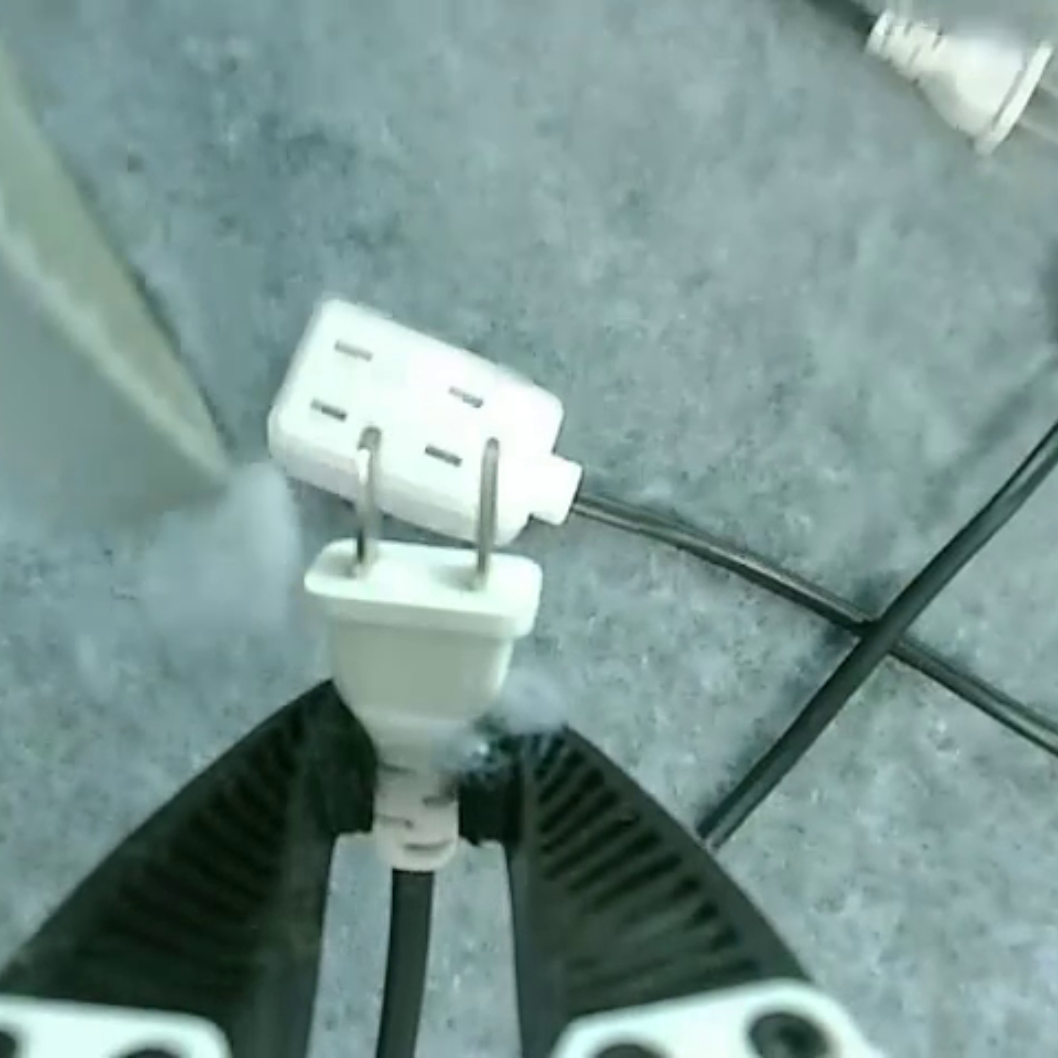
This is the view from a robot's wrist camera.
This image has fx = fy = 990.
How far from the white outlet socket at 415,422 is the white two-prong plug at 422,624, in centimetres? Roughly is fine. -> 8 centimetres
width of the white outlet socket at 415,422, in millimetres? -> 32 millimetres
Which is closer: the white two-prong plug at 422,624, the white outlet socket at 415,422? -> the white two-prong plug
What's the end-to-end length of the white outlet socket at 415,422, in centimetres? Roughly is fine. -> 6 centimetres
